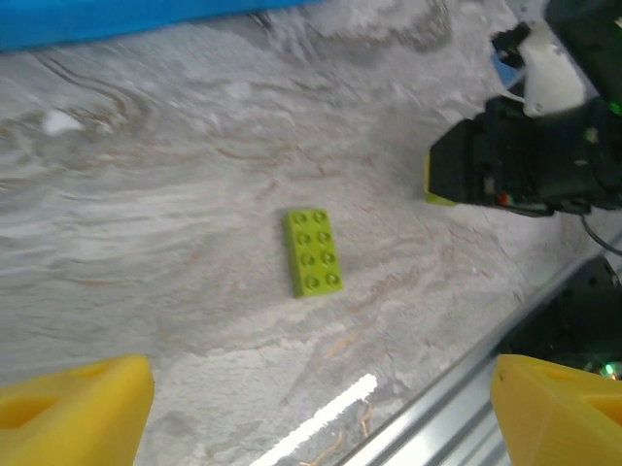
Prompt: The lime green lego near 316,274 width?
Response: 1.3 in

Prompt: Estimate how far from the lens the lime green lego near 316,274 is.
Response: 10.8 in

Prompt: How long is the lime green lego near 316,274, as best you can tell?
Response: 2.5 in

